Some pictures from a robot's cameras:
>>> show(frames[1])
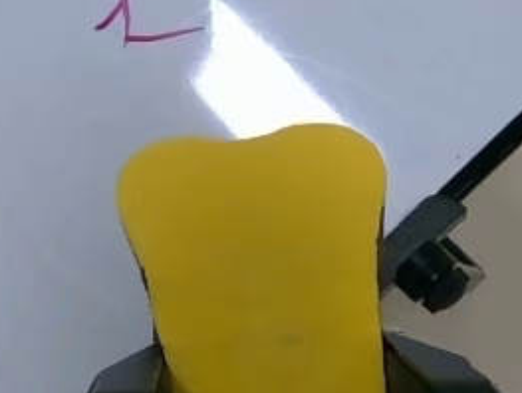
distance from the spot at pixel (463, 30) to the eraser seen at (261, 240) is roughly 125 millimetres
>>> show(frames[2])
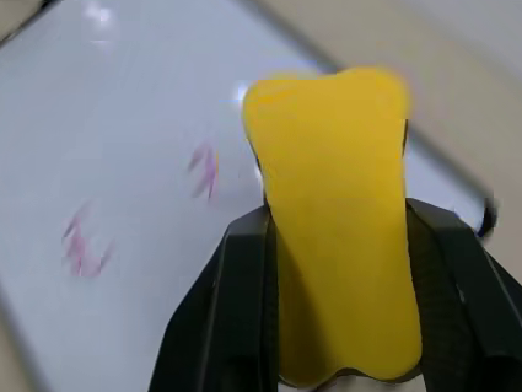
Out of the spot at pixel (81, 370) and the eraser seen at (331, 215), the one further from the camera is the spot at pixel (81, 370).
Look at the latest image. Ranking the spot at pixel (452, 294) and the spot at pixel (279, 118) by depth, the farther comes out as the spot at pixel (279, 118).
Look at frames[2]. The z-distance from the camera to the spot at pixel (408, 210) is 93 millimetres.
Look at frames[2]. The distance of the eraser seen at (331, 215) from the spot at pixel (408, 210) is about 15 millimetres.
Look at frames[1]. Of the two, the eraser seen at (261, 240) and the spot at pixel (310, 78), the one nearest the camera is the eraser seen at (261, 240).
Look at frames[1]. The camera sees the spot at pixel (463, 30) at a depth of 203 millimetres.
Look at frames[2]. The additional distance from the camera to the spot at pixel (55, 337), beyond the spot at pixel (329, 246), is 141 millimetres.
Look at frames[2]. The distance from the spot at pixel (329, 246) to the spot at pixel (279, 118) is 28 millimetres.
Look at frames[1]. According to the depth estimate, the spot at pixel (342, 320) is 95 millimetres from the camera.
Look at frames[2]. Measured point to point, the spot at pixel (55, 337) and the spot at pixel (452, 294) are 210 millimetres apart.
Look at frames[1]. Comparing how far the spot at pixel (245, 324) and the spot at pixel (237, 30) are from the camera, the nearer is the spot at pixel (245, 324).
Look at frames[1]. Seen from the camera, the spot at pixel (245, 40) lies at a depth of 215 millimetres.
